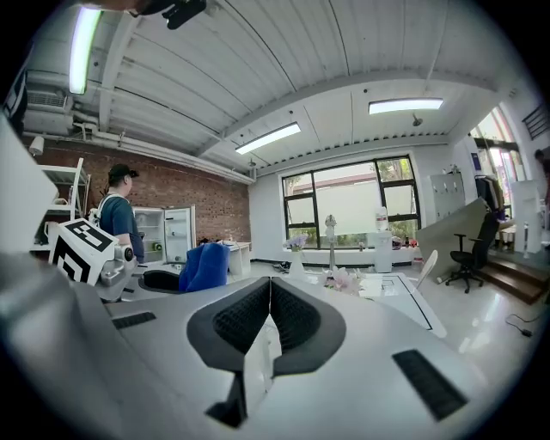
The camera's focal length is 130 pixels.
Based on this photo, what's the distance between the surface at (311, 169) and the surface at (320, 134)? Roughly 1.18 m
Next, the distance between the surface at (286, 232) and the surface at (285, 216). Roughly 0.48 m
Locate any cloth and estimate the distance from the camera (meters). (204, 266), 0.14 m
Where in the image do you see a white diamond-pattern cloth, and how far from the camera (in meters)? Not found
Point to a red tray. Not in the image
